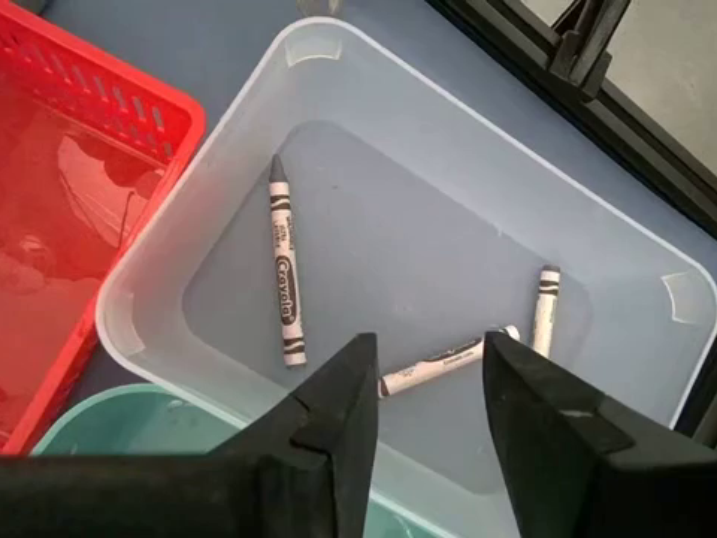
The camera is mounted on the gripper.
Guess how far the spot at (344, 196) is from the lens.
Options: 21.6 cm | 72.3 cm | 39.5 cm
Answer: 21.6 cm
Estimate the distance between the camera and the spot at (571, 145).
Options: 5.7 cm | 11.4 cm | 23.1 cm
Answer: 23.1 cm
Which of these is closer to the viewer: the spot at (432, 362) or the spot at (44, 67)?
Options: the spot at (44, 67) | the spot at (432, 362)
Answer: the spot at (44, 67)
